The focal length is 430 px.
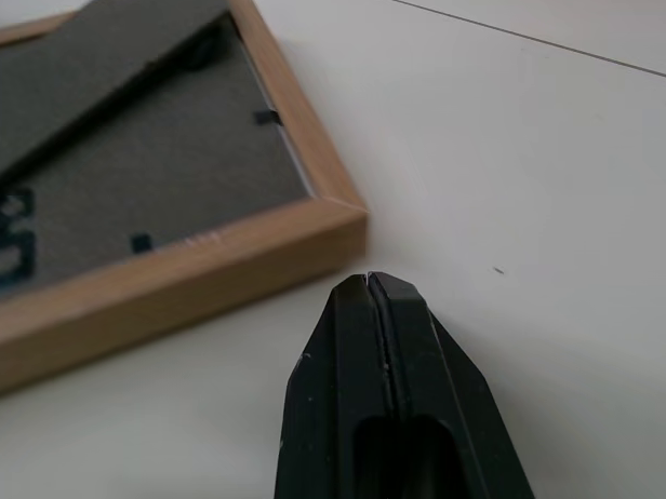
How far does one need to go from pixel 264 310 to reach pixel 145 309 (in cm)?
2.8

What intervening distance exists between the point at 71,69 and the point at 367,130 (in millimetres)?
97

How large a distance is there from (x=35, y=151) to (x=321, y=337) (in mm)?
101

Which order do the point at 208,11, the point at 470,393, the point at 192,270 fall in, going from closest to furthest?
the point at 470,393 < the point at 192,270 < the point at 208,11

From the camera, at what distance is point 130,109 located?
0.13 meters

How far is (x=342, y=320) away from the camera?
7.1 cm

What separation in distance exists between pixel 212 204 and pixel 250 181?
11mm

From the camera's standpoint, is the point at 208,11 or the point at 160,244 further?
the point at 208,11

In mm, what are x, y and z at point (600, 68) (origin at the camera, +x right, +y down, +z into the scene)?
(102, -69, 162)

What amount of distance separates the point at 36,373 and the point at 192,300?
0.134 ft

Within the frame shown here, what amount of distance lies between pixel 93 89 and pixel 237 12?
58 mm

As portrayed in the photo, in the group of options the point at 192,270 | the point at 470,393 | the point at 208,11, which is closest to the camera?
the point at 470,393

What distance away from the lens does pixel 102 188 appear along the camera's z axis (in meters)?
0.11

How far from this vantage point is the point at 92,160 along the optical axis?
0.12 meters

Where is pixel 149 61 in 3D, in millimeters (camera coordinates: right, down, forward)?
(-56, -57, 127)

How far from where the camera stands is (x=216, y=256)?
9.4 cm

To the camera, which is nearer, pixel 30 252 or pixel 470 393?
pixel 470 393

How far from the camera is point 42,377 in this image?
102mm

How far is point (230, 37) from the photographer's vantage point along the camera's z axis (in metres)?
0.14

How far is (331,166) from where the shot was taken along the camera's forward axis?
10.8 centimetres

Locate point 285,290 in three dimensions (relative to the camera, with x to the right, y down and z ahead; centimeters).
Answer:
(-1.2, 1.0, 11.0)

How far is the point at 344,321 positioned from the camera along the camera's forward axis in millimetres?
71

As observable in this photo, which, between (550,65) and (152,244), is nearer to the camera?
(152,244)
